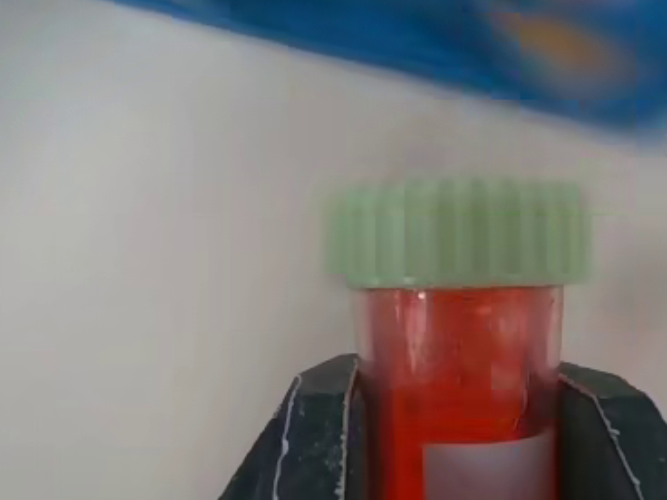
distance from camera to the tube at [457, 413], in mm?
81 millimetres
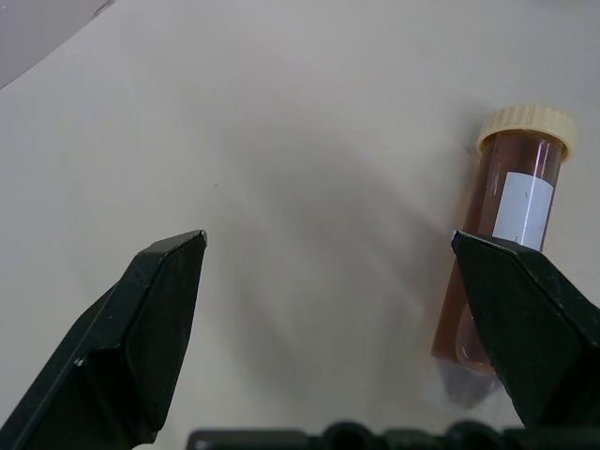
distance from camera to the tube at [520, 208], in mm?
128 millimetres
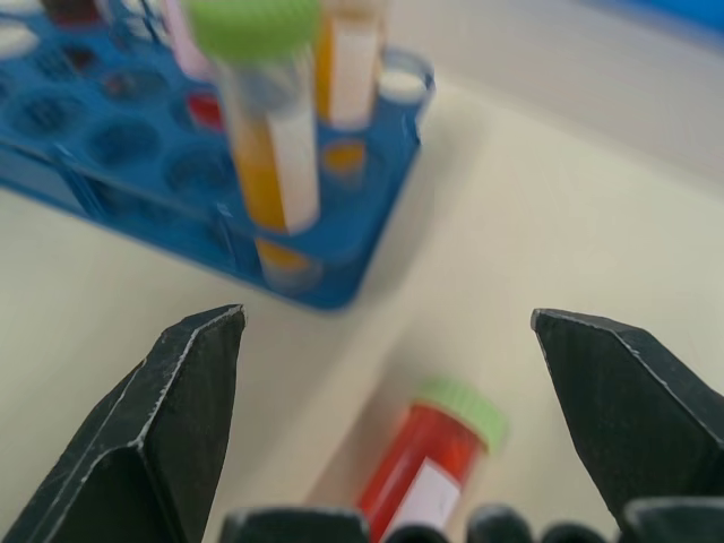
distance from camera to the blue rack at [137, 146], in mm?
184 millimetres
